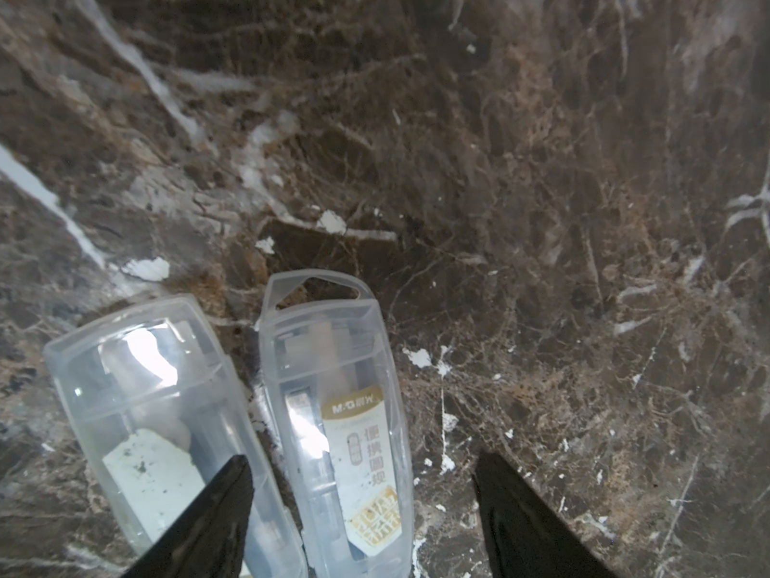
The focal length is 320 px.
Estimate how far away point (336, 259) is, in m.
0.114
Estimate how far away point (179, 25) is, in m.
0.086
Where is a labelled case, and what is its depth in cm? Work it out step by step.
Location: (340, 420)
Opposite edges: (280, 438), (403, 413)
Apparent size = sqrt((403 - 280)**2 + (438 - 413)**2) = 126 px
Actual size ~ 4.4 cm
Distance from the camera = focal length * actual size / apparent size = 320 * 4.4 / 126 = 11.2 cm
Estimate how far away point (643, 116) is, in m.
0.130
